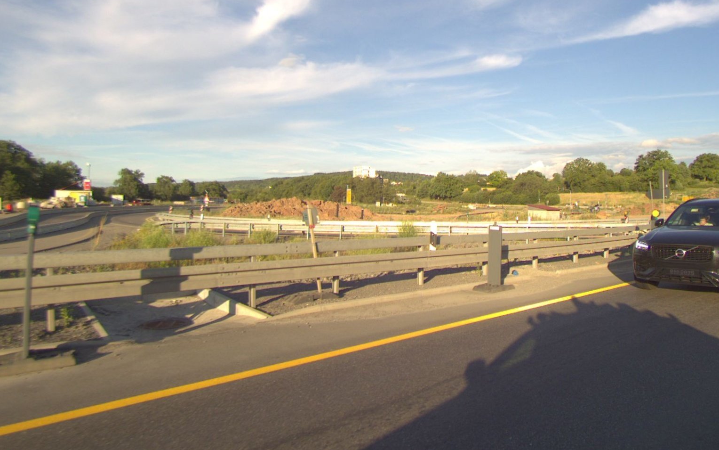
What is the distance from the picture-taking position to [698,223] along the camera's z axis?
8640mm

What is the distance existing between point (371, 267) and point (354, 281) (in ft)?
4.88

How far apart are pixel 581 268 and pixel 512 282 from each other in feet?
9.67

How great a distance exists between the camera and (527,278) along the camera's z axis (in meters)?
9.73

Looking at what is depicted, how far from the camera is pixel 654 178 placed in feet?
79.7

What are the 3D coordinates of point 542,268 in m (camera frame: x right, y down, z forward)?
(4.42, 1.01, 11.05)

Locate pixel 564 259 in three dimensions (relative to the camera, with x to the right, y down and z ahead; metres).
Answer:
(5.92, 0.95, 13.17)

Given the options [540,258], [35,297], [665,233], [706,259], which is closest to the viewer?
[35,297]

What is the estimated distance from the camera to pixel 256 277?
22.5 feet

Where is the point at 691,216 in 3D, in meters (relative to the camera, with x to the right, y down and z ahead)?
(7.17, -0.18, 9.68)

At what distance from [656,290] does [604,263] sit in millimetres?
3661

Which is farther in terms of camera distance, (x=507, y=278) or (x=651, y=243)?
(x=507, y=278)

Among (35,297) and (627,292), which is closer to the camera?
(35,297)

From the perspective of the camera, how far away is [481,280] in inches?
356

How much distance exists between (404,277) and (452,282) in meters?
1.06

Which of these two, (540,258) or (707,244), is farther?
(540,258)

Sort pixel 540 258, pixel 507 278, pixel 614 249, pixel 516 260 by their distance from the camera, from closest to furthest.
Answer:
pixel 507 278 → pixel 516 260 → pixel 540 258 → pixel 614 249

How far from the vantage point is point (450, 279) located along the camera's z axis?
373 inches

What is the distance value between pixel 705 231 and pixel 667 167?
61.5 feet

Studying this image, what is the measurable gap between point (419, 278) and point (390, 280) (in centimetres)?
61

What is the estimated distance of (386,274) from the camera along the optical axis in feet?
33.5

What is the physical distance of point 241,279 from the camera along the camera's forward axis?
6691mm

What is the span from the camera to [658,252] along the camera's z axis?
315 inches
